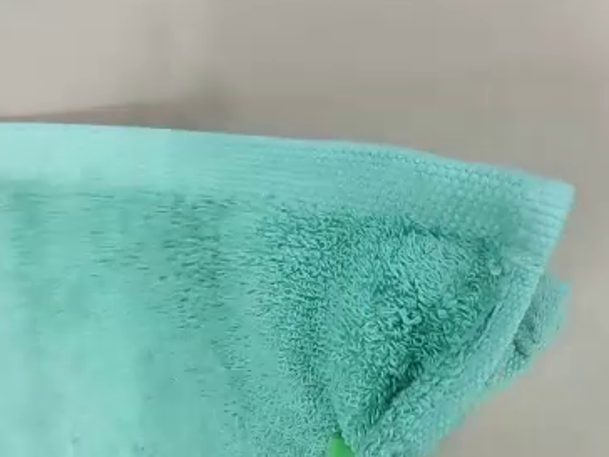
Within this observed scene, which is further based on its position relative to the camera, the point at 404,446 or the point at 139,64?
the point at 139,64

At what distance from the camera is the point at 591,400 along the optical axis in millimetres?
267

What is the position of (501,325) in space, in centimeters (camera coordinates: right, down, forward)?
(4.4, 2.2, 13.1)

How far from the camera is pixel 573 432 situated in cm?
26.9

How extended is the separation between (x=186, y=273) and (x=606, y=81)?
18.9 centimetres

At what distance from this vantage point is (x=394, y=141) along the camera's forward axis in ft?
0.74

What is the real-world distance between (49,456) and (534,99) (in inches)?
9.17

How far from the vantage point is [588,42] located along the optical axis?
23.0cm

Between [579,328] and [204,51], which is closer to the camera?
[204,51]

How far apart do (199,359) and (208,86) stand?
9.4 centimetres

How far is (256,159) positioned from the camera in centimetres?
17.6

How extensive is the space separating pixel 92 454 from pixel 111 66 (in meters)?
0.14

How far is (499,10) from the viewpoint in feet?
0.72

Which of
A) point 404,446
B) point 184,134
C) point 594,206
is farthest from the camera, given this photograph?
point 594,206

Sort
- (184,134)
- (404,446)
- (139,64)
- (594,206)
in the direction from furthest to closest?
(594,206), (139,64), (184,134), (404,446)

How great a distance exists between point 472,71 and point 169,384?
16.0cm

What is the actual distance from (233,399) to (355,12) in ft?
0.47

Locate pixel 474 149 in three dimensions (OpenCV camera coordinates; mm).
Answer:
(66, -32, 231)

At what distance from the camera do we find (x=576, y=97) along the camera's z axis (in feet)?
0.77

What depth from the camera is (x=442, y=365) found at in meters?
0.13

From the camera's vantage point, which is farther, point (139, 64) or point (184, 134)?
point (139, 64)

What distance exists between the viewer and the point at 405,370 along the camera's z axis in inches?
5.44

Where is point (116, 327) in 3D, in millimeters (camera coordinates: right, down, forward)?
(-62, 31, 192)
